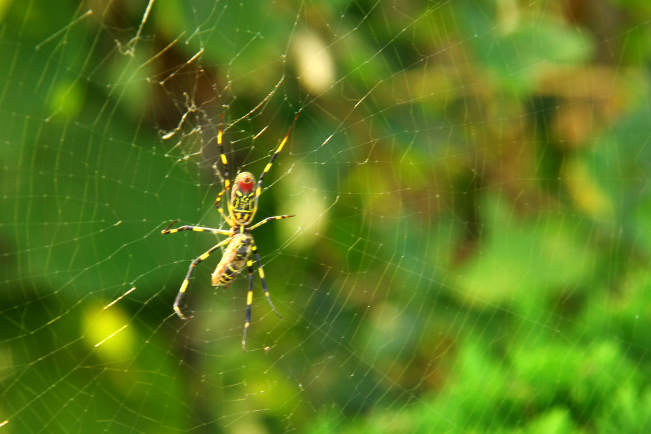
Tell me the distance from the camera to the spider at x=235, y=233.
around 294 millimetres
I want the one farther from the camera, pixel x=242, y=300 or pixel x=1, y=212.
pixel x=242, y=300
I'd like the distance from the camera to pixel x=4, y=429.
around 256 millimetres
